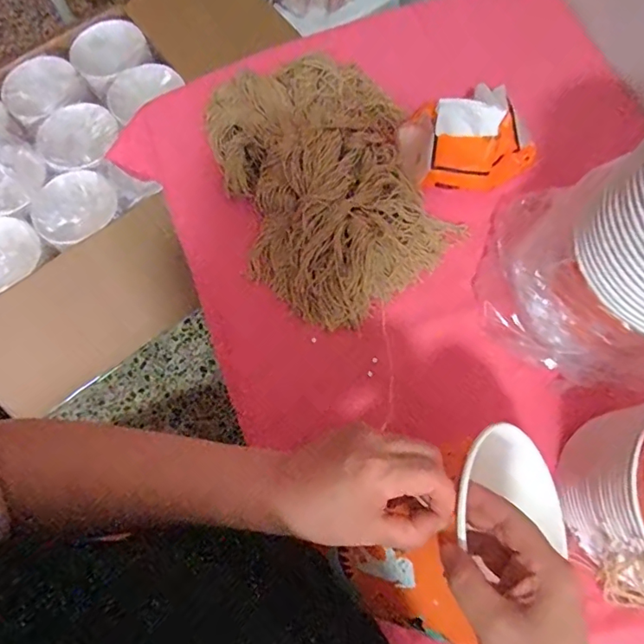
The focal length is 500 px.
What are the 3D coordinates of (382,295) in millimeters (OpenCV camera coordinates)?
(66, -29, 554)

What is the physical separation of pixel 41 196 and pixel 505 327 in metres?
0.877

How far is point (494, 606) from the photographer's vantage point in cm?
27.5

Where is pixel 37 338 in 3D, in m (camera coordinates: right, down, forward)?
(-0.511, 0.030, 0.902)

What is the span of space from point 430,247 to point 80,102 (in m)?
0.863

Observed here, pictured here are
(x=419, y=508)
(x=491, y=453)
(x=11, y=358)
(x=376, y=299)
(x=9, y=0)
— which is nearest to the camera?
(x=419, y=508)

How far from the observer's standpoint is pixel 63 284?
0.910m

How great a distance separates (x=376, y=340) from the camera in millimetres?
549

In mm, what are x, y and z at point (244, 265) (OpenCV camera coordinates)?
(-91, -67, 592)

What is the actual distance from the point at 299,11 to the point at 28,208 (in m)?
0.668

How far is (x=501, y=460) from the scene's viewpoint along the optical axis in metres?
0.412

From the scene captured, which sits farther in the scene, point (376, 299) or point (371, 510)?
point (376, 299)

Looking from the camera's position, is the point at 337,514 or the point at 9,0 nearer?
the point at 337,514

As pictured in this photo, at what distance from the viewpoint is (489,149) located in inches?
21.59

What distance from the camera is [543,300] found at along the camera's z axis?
19.41 inches

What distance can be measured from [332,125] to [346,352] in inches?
9.76

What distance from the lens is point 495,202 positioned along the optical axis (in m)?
0.594

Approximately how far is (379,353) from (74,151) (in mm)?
811

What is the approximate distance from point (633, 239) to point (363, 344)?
0.886 ft

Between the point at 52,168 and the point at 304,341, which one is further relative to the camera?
the point at 52,168

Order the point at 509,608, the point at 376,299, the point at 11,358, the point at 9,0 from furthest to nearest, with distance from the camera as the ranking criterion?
1. the point at 9,0
2. the point at 11,358
3. the point at 376,299
4. the point at 509,608

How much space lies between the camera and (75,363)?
903 mm

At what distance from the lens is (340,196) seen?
52.5 centimetres
